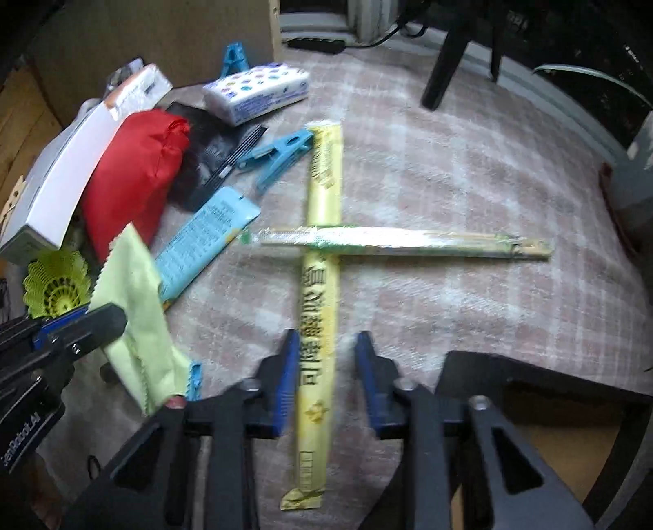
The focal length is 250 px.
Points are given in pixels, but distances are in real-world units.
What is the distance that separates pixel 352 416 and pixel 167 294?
0.410 ft

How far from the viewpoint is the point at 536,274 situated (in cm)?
13.0

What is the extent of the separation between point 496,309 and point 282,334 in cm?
12.6

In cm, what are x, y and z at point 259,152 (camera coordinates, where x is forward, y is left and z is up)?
(14.9, 4.5, 8.0)

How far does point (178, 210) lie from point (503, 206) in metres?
0.231

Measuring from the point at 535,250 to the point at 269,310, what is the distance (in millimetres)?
181

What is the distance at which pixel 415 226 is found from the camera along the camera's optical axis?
0.141 metres

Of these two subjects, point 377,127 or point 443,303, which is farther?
point 377,127

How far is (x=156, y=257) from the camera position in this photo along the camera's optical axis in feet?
0.434

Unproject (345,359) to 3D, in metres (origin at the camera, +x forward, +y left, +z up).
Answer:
(0.124, -0.009, -0.045)

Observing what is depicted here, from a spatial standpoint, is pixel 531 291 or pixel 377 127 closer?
pixel 531 291

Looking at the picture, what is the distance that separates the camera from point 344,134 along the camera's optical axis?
16.0 cm

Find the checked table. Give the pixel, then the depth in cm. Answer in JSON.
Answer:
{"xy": [469, 171], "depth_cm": 15.0}

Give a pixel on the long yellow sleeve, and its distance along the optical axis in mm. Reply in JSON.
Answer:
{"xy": [318, 294], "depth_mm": 124}

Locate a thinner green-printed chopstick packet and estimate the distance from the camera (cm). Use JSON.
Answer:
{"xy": [400, 241], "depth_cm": 12.4}

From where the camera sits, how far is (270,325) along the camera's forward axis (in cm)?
13.1

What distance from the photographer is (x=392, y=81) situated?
0.177 meters

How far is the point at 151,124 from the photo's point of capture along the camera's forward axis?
115 mm

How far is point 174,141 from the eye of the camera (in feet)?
0.381
